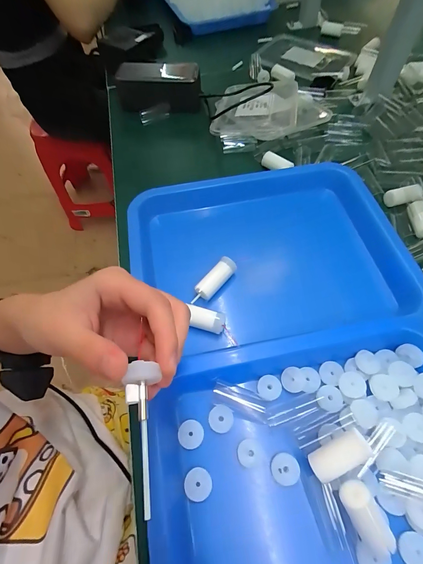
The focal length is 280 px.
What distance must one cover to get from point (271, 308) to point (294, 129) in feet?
0.836

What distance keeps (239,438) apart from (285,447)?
0.037 m

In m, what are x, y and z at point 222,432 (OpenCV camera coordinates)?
(0.009, 0.125, 0.234)

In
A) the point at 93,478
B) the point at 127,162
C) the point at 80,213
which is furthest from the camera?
the point at 80,213

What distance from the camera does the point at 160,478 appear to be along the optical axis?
0.224m

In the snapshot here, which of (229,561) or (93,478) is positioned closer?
(229,561)

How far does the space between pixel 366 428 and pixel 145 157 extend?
0.472m

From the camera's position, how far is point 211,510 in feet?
0.697

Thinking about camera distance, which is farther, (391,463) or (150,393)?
(391,463)

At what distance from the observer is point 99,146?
88.8cm

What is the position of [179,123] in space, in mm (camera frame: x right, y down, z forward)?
(-53, -265, 470)

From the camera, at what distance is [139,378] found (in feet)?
0.471

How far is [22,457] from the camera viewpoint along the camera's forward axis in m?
0.292

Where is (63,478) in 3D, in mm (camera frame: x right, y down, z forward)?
(-169, 224, 321)

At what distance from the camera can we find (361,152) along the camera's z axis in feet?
1.276

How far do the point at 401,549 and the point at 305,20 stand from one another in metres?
0.902

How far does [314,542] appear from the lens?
0.655ft

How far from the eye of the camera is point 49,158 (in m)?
0.999

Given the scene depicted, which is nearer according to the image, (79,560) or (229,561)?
(229,561)

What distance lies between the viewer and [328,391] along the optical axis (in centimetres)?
24.4

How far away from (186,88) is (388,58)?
30.8cm

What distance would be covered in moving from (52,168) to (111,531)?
110.3 centimetres

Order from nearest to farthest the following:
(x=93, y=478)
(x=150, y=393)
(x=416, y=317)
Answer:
(x=150, y=393), (x=416, y=317), (x=93, y=478)
